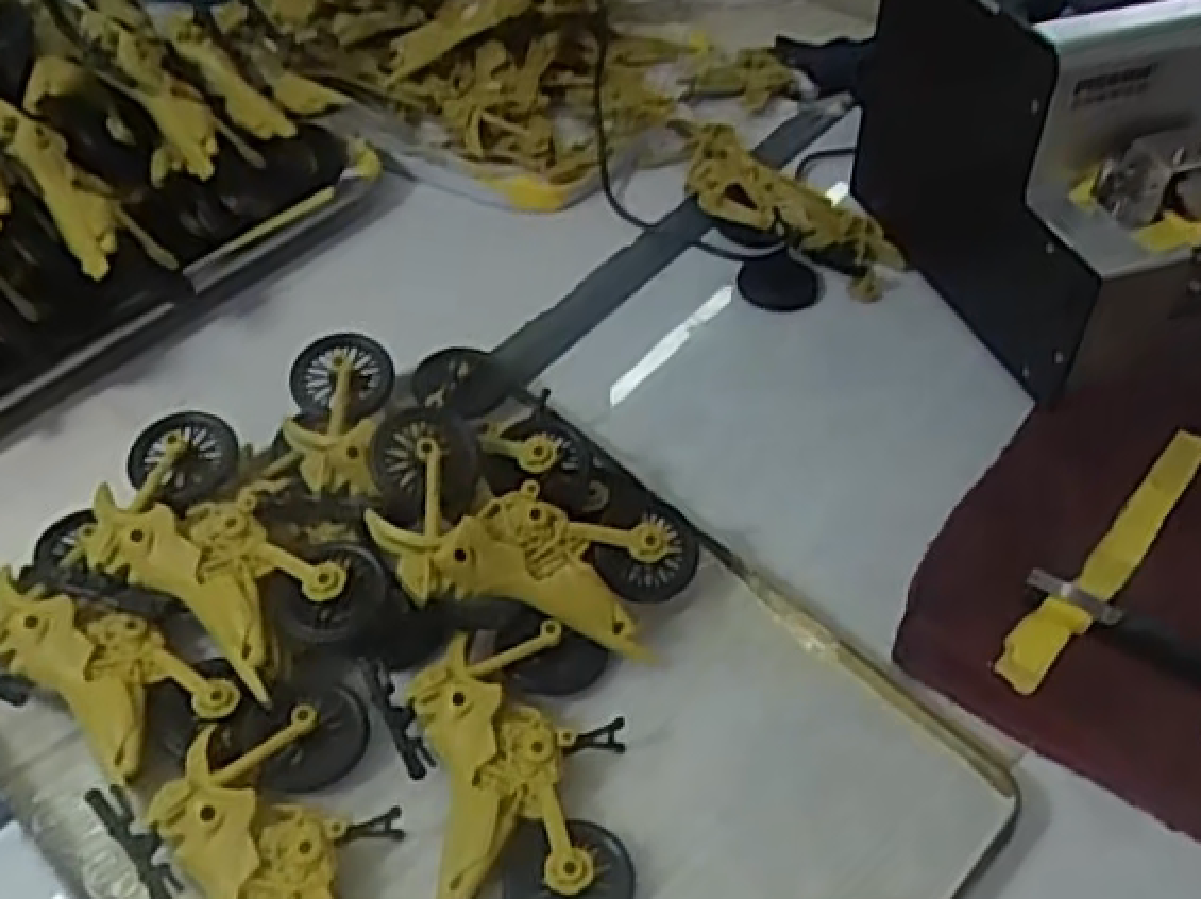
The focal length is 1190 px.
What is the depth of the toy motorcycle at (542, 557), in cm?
42.4
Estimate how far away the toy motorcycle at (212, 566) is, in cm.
42.0
